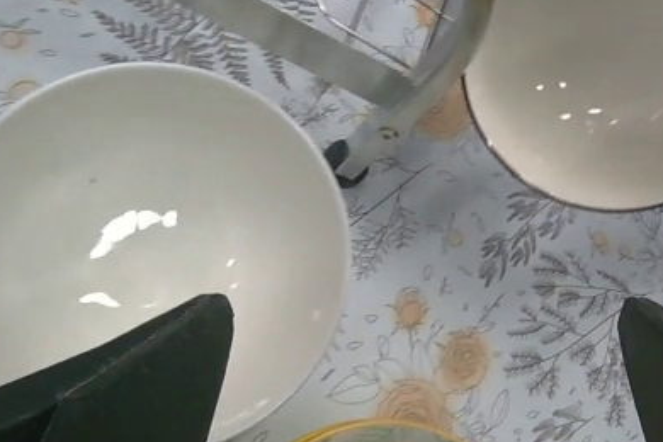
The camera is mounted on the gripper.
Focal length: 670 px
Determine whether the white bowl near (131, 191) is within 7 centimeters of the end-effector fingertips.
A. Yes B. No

B. No

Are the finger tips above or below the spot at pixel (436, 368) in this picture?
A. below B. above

B. above

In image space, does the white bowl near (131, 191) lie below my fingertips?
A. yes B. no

B. no

